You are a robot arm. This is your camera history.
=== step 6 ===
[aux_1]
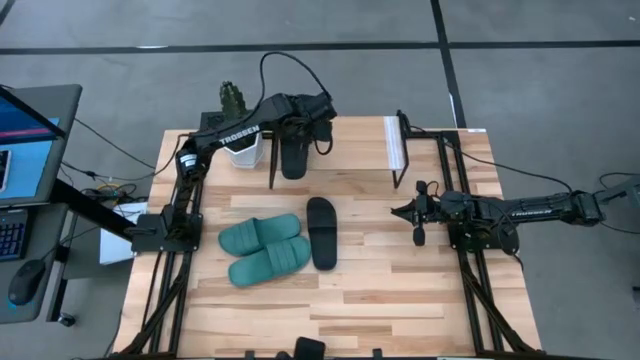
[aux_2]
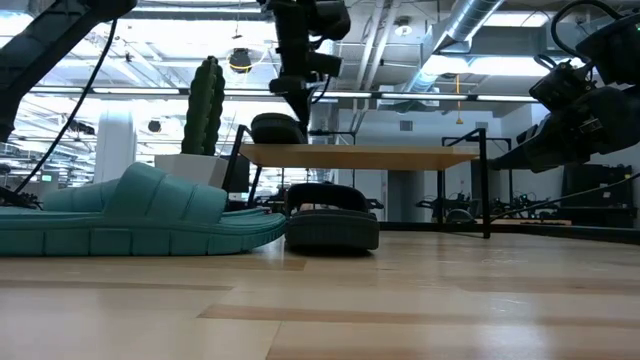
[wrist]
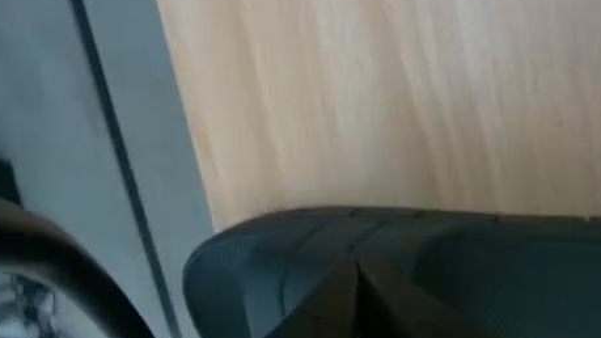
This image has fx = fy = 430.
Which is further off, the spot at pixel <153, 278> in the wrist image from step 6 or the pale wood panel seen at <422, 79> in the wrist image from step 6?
spot at pixel <153, 278> in the wrist image from step 6
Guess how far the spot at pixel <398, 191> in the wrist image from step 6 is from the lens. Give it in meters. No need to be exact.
0.15
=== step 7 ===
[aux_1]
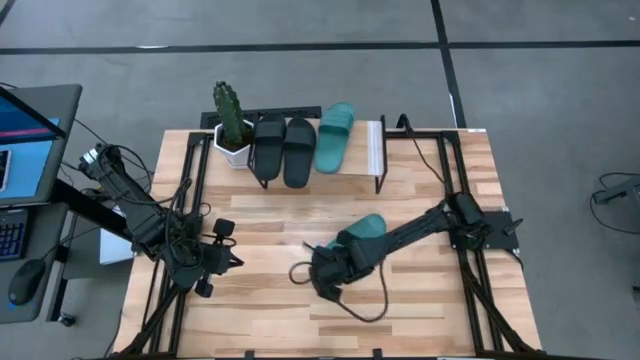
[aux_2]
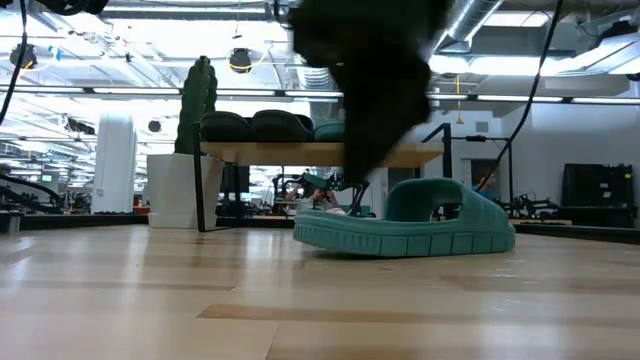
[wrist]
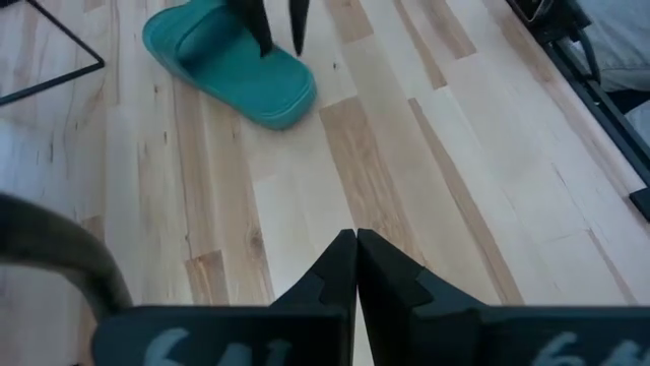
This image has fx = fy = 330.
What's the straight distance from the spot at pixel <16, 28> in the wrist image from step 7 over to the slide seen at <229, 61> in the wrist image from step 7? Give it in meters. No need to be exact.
0.45
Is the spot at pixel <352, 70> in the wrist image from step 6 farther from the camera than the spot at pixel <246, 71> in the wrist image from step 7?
No.
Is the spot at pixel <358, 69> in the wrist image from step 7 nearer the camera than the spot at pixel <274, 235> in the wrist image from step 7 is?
No.
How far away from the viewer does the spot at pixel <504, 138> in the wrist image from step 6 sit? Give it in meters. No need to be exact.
0.13
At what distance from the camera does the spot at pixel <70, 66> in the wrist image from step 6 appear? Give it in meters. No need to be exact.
1.84
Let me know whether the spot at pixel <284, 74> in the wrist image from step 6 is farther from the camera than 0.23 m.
No.
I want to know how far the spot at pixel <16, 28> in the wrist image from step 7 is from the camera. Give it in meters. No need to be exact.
0.54
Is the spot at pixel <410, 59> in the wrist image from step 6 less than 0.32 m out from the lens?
Yes.
